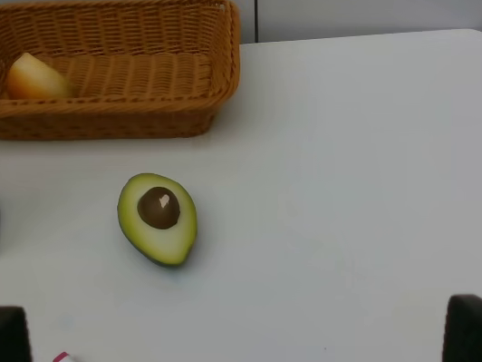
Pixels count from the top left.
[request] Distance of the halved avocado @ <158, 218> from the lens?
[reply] ~440 millimeters.
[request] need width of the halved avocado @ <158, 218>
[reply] ~72 millimeters.
